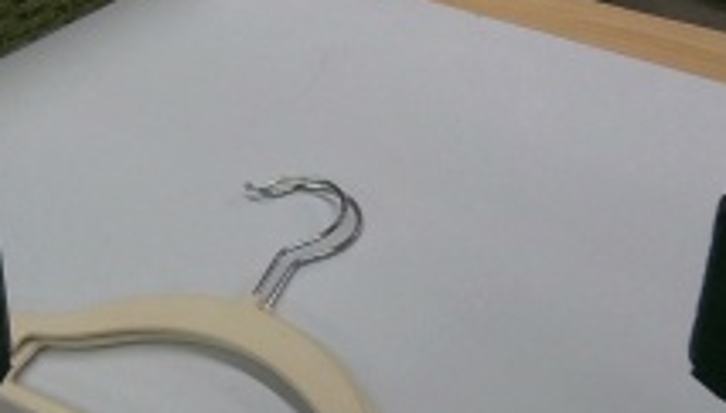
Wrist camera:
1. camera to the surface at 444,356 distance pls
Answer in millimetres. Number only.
275
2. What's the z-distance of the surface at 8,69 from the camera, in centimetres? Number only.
43
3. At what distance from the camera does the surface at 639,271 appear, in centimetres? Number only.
31
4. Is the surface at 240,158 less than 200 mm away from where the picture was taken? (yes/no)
no
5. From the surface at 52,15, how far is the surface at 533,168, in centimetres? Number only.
31
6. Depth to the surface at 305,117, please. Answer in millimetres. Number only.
388
